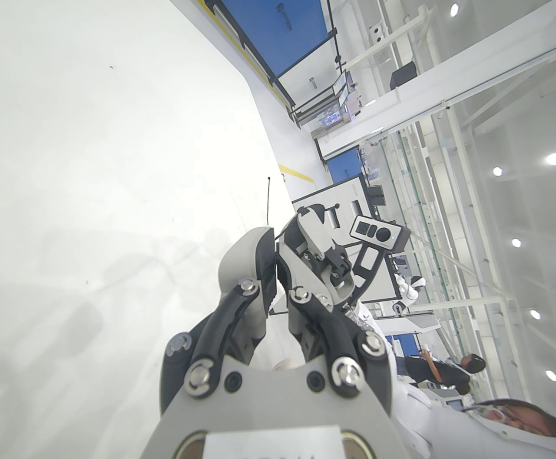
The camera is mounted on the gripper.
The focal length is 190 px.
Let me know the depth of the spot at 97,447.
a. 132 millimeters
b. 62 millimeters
a
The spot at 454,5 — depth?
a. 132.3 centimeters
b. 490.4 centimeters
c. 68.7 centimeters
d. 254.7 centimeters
d
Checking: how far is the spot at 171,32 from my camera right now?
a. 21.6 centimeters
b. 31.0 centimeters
b
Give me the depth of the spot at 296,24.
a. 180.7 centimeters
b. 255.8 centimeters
a
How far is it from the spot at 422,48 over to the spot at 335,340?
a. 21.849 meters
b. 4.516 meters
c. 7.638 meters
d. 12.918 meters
b
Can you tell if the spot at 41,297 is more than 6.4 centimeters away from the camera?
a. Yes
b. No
a
